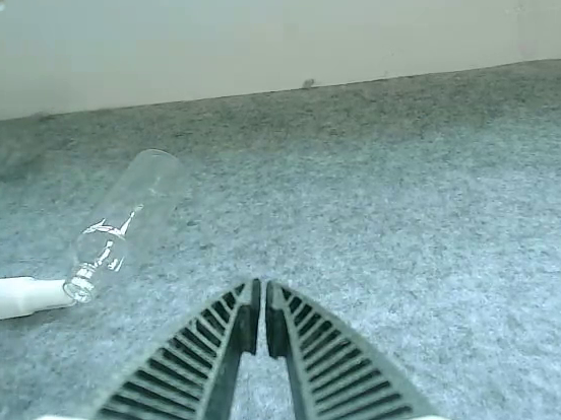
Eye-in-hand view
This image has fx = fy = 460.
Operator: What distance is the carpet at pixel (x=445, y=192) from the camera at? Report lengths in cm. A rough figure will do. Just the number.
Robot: 30
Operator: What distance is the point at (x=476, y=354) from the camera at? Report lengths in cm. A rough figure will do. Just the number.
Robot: 21
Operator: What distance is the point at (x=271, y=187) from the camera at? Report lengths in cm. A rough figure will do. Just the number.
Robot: 33
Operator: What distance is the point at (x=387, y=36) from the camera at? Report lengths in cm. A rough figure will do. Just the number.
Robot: 41
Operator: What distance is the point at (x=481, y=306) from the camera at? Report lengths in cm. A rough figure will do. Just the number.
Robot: 23
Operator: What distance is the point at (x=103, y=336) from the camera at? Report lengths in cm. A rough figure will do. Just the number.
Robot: 25
